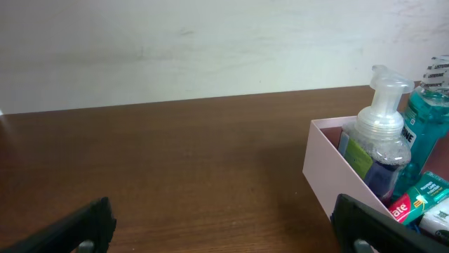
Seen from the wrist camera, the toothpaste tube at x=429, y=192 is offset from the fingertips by 23.6 cm to the right.
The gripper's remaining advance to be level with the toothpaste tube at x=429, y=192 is 13.0 cm.
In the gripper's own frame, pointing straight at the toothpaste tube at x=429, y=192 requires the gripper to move down.
